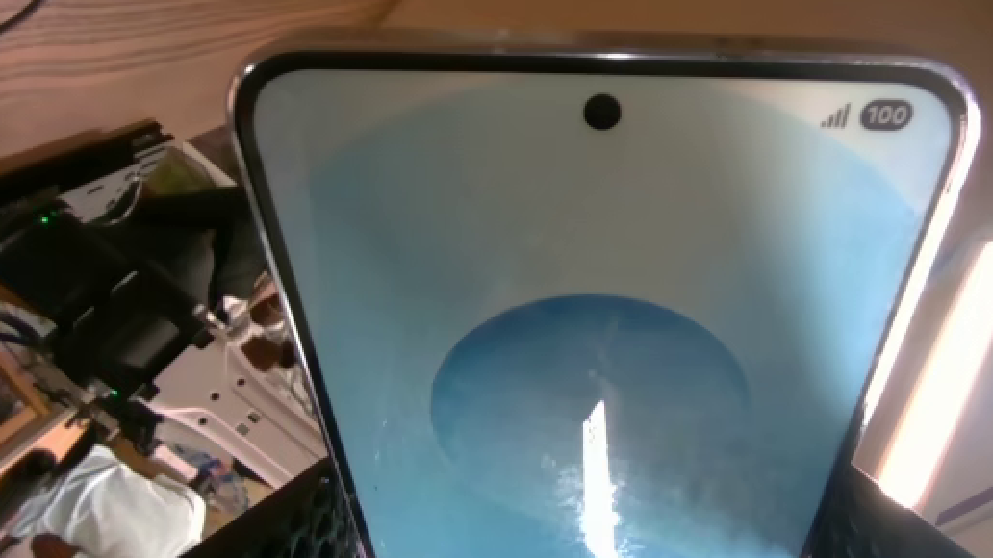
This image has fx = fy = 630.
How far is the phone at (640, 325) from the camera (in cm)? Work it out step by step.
Real span ~ 7.2 cm
Edges: (293, 325), (905, 325)
Span in the image = 905 - 293 = 612 px
Distance from the camera = focal length * real span / span in the image = 630 * 7.2 / 612 = 7.4 cm
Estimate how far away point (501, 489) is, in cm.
8.9
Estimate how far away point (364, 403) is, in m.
0.08
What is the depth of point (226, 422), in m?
0.42
